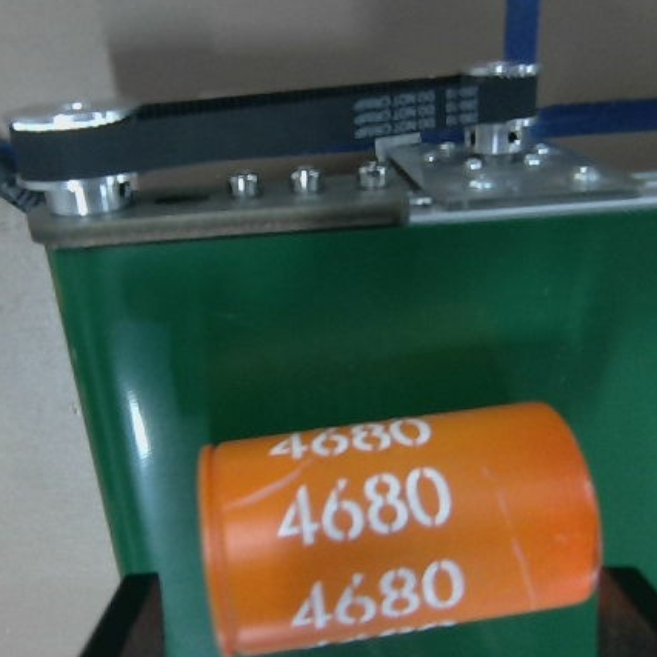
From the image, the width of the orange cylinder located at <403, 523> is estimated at 0.045 m.
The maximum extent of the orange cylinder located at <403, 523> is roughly 0.084 m.
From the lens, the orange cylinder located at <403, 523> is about 0.149 m away.
